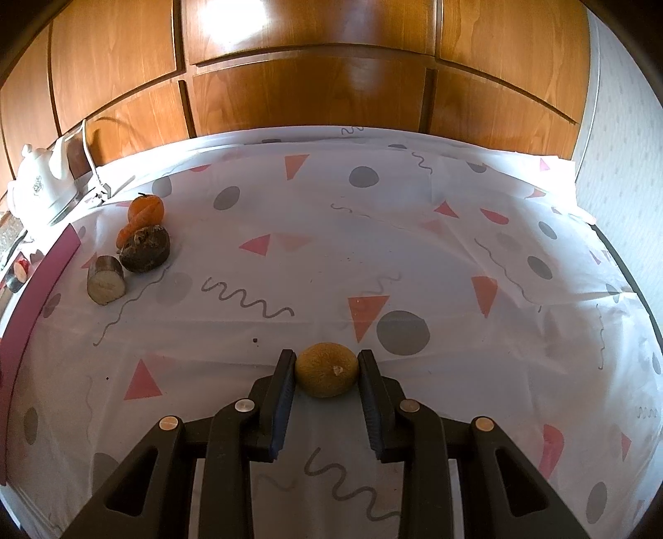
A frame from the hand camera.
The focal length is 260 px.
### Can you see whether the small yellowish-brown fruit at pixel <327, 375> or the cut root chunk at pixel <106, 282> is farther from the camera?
the cut root chunk

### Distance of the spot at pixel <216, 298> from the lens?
5.9 inches

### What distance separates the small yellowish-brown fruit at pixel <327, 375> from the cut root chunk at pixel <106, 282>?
6.5 inches

